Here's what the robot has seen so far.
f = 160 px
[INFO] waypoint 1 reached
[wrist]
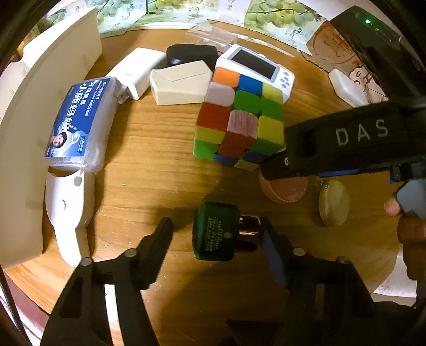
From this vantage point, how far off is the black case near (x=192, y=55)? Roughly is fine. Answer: The distance from the camera to the black case near (x=192, y=55) comes out to 14 cm.
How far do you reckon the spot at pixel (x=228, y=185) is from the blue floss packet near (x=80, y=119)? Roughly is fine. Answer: The blue floss packet near (x=80, y=119) lies at a distance from the spot at pixel (x=228, y=185) of about 14 cm.
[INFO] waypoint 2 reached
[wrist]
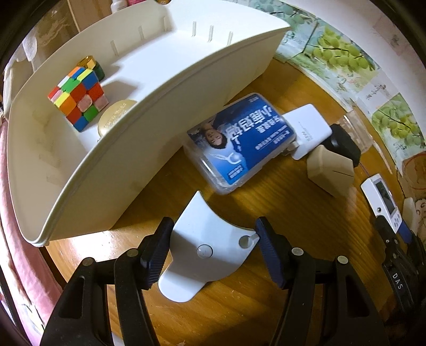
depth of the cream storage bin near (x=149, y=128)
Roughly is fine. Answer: From the viewpoint of this photo, the cream storage bin near (x=149, y=128) is 8 cm away.
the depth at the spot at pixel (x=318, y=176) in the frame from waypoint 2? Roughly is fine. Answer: Measured from the camera, the spot at pixel (x=318, y=176) in the frame from waypoint 2 is 14 cm away.
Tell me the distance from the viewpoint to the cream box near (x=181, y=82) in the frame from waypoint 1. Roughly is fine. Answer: Seen from the camera, the cream box near (x=181, y=82) in the frame from waypoint 1 lies at a depth of 13 cm.
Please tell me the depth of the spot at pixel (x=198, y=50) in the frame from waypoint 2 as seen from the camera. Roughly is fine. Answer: The distance between the lens and the spot at pixel (x=198, y=50) in the frame from waypoint 2 is 20 cm.
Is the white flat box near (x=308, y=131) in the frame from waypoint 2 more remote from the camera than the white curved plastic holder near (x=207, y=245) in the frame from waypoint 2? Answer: Yes.
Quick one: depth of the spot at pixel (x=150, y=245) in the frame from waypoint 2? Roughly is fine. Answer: The spot at pixel (x=150, y=245) in the frame from waypoint 2 sits 8 cm from the camera.
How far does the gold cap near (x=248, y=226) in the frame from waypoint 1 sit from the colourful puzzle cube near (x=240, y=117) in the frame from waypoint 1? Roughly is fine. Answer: From the colourful puzzle cube near (x=240, y=117) in the frame from waypoint 1 to the gold cap near (x=248, y=226) in the frame from waypoint 1 it is 7 cm.
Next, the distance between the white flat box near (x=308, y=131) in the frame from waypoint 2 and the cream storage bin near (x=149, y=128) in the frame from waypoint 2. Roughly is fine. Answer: Taking depth into account, the white flat box near (x=308, y=131) in the frame from waypoint 2 and the cream storage bin near (x=149, y=128) in the frame from waypoint 2 are 14 cm apart.
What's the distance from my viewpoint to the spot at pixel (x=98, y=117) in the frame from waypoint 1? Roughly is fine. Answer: The distance from the camera to the spot at pixel (x=98, y=117) in the frame from waypoint 1 comes out to 10 cm.
